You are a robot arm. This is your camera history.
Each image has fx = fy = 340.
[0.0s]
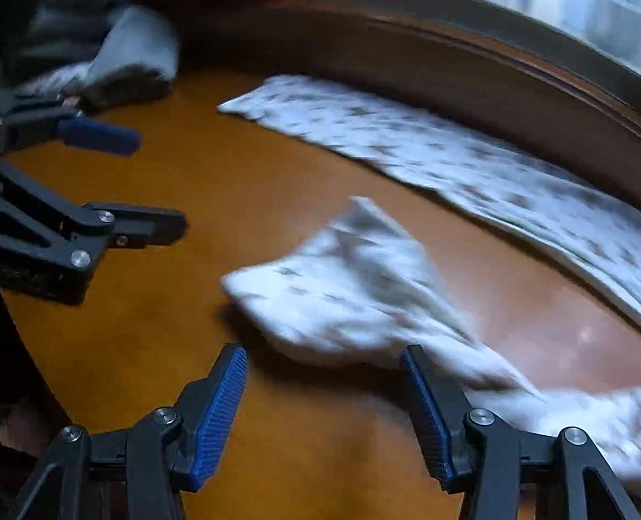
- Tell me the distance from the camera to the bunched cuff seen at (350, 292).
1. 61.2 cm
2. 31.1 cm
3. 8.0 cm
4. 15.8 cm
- 4
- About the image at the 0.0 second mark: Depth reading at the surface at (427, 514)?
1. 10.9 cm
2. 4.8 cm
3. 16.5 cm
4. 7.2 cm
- 1
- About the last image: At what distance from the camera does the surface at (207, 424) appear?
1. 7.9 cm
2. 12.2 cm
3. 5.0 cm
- 1
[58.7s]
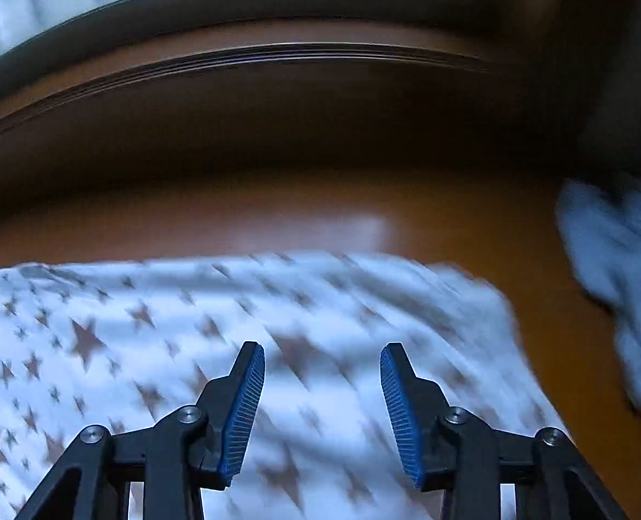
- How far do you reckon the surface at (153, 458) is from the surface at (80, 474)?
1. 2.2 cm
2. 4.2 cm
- 1
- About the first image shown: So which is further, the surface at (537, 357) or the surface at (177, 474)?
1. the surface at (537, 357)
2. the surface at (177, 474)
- 1
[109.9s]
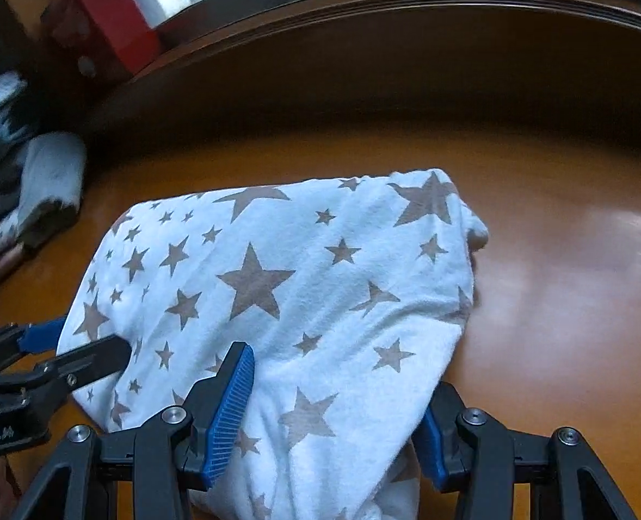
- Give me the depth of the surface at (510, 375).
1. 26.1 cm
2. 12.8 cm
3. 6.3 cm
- 2
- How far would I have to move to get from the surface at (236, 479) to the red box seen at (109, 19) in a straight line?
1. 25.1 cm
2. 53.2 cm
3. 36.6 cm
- 2
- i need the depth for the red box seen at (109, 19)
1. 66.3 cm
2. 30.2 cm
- 2
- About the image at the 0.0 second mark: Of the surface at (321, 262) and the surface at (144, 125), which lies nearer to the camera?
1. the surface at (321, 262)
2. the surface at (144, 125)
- 1
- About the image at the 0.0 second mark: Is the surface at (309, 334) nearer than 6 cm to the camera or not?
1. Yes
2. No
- 2
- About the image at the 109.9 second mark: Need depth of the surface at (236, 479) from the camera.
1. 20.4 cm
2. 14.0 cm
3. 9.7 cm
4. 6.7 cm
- 3
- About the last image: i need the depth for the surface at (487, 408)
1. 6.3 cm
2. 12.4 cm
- 2
